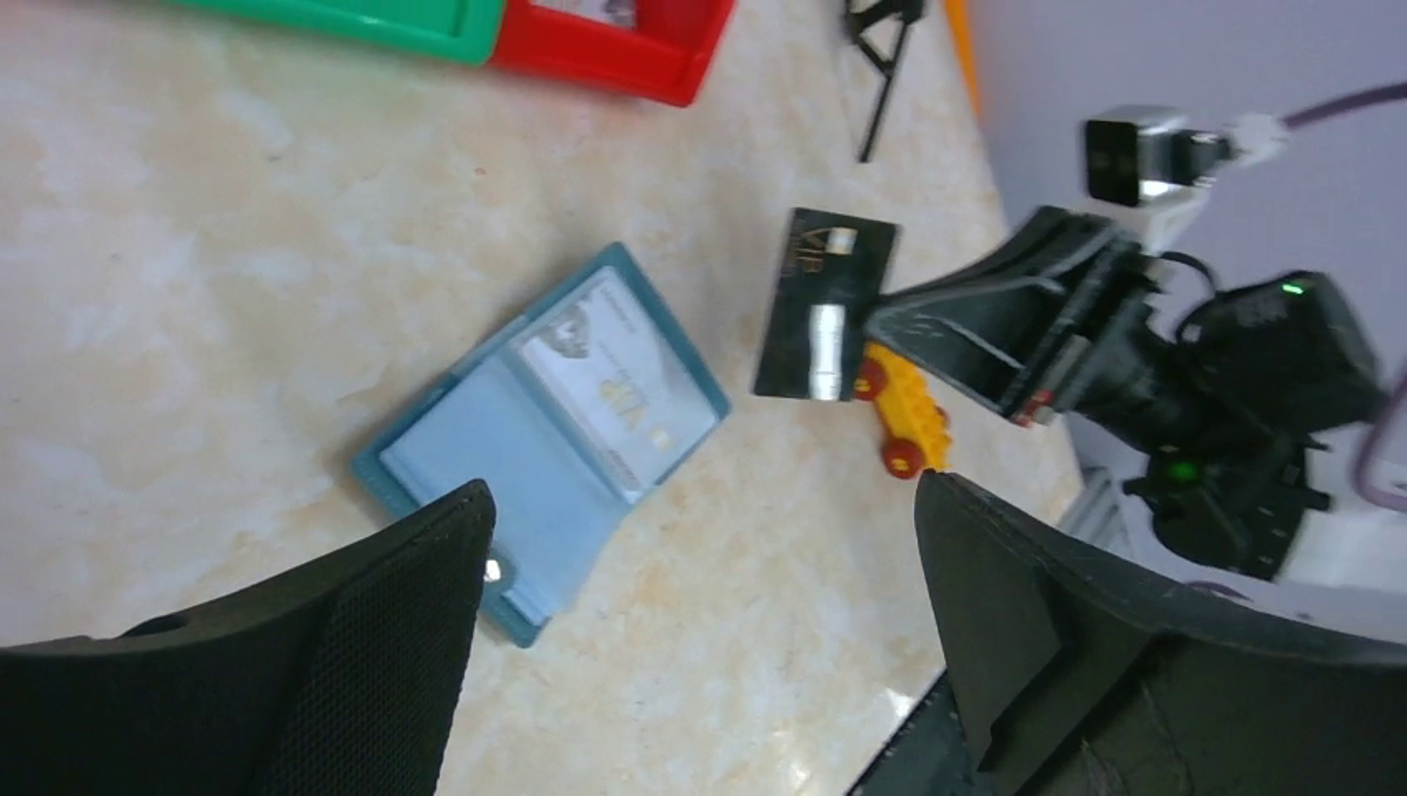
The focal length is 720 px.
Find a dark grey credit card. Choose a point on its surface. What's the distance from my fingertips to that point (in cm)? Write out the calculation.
Where the fingertips would meet: pixel (715, 491), depth ~ 14.9 cm
Dark grey credit card: pixel (837, 249), depth ~ 30.7 cm
Forward = object depth - fingertip depth = 30.7 - 14.9 = 15.8 cm
Right of the fingertips ~ 5.2 cm
Down from the fingertips ~ -8.3 cm
Total distance = sqrt(forward**2 + right**2 + down**2) = sqrt(15.8**2 + 5.2**2 + (-8.3)**2) = 18.6 cm
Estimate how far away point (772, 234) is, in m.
0.46
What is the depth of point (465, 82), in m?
0.32
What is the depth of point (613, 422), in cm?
32.7
